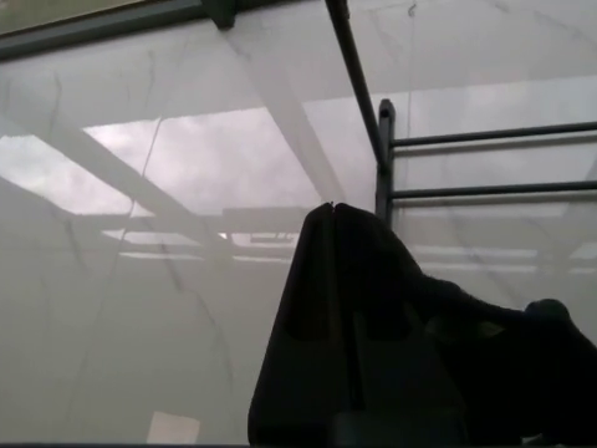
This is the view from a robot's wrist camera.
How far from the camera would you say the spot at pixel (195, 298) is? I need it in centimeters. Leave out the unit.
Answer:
102.1
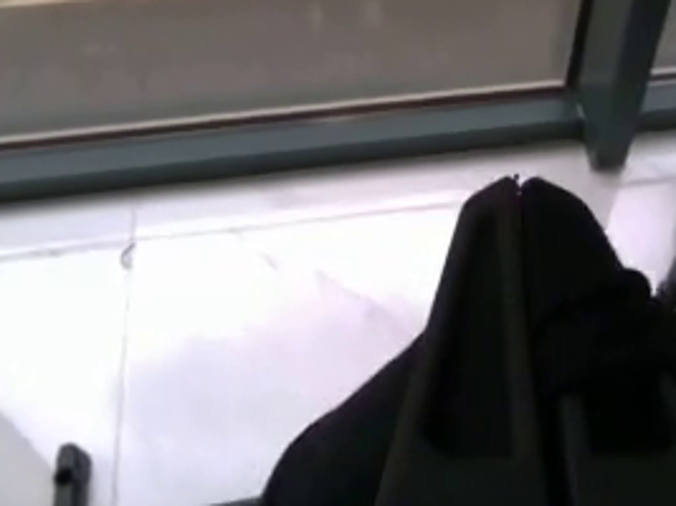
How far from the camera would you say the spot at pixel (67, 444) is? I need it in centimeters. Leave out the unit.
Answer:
122.4
